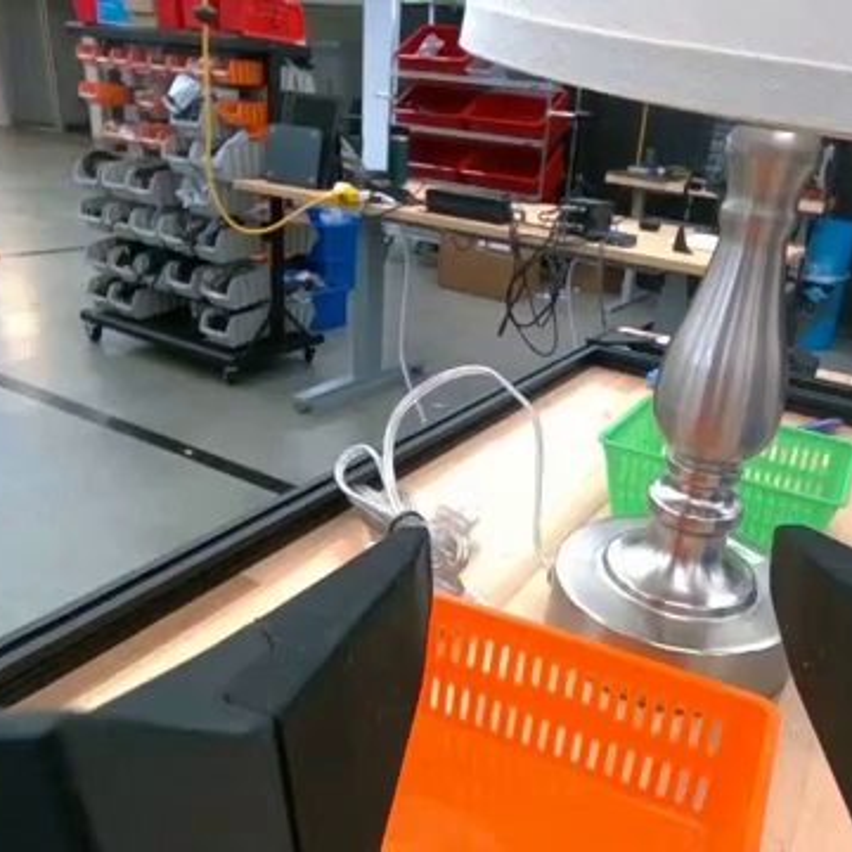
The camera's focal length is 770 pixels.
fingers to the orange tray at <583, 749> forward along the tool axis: 141 millimeters.
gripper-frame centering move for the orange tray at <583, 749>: 7 millimeters to the right, 161 millimeters down.
